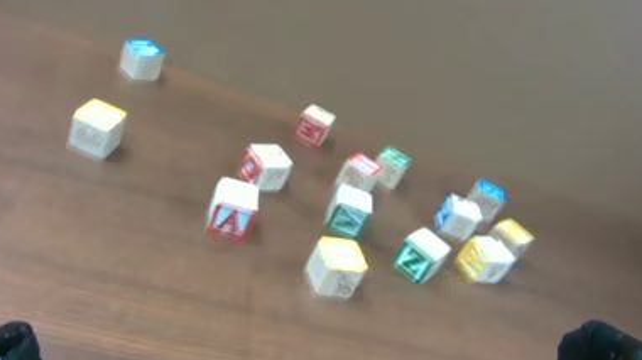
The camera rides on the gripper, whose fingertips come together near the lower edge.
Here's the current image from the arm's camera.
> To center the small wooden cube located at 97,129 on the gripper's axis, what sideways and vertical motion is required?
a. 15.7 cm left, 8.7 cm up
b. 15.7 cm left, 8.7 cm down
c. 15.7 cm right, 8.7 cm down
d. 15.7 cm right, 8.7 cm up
b
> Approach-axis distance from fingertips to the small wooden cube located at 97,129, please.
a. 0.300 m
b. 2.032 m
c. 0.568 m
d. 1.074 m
a
